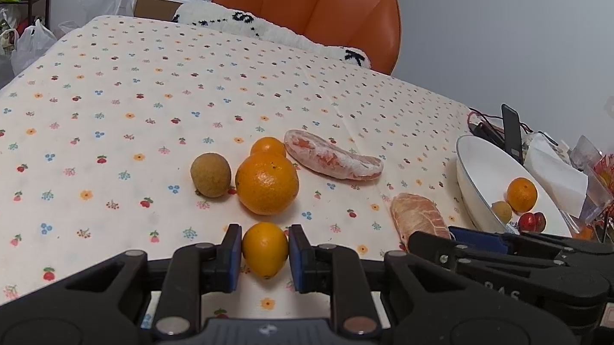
1. Work out whether the peeled pomelo segment or the brown round fruit is the more distant one.
the peeled pomelo segment
2. Edge to edge, how wide is the brown round fruit?
25mm
3. I'm wondering whether the peeled pomelo segment is less wide than 10mm.
nope
4. Can you estimate how long the peeled pomelo segment is?
84mm
